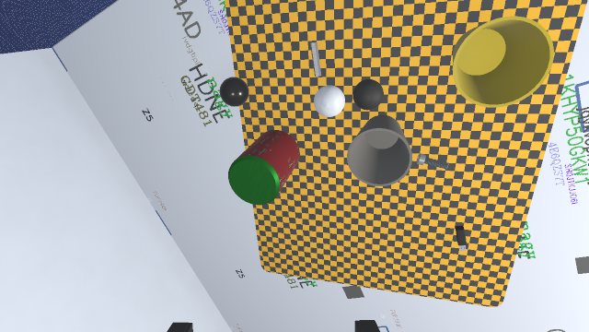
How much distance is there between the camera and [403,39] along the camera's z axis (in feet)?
1.353

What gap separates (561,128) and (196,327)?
2.467ft

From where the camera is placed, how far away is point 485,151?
1.453ft

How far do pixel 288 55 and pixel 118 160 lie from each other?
16.86 inches

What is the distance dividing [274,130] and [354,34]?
17.9 cm

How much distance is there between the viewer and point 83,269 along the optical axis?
549 millimetres

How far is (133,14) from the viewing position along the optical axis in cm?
49.8

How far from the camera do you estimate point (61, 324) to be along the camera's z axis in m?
0.500

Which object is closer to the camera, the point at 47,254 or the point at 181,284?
the point at 47,254

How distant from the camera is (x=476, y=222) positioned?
0.489 metres

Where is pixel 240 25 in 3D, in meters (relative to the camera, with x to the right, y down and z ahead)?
(-0.076, -0.197, 0.460)

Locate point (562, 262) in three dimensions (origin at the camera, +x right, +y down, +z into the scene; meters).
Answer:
(0.392, 0.141, 0.479)

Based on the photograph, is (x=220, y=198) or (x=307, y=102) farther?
(x=220, y=198)

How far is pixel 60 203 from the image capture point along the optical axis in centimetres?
54.5

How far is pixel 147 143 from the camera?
597 millimetres

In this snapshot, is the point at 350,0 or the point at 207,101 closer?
the point at 350,0

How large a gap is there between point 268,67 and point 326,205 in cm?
23.8
